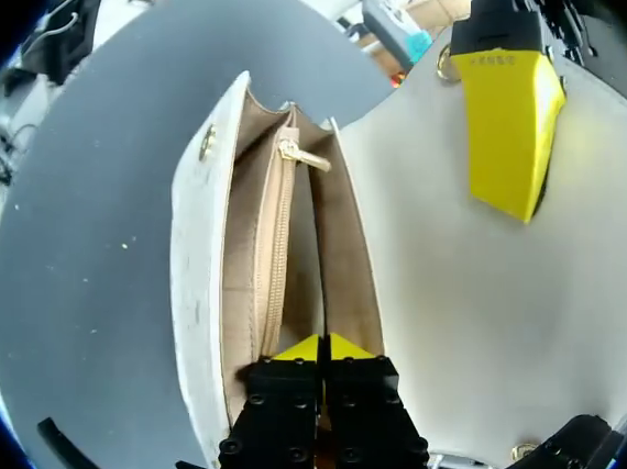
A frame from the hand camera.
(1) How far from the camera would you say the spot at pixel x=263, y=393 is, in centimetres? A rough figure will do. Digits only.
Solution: 6
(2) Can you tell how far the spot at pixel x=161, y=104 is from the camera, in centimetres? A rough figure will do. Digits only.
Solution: 17
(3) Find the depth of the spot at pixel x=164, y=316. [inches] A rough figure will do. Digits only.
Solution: 6
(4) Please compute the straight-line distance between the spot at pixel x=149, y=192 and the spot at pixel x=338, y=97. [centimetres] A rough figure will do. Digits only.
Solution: 34
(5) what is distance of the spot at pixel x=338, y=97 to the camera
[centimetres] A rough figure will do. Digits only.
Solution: 36
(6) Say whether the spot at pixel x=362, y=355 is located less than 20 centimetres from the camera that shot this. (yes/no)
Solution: Yes.
